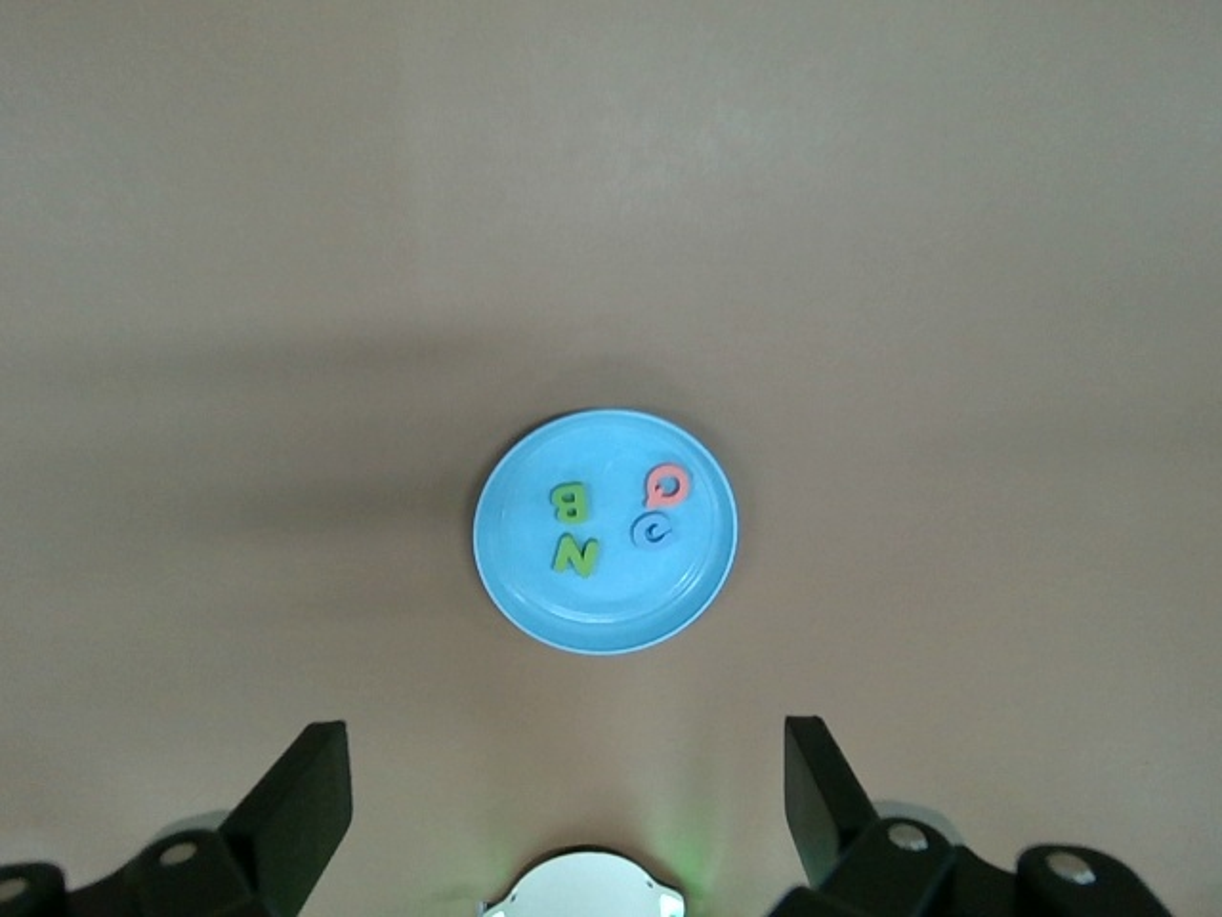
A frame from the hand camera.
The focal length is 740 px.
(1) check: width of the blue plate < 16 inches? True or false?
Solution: True
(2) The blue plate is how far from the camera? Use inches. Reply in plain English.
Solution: The blue plate has a depth from the camera of 23.3 inches.
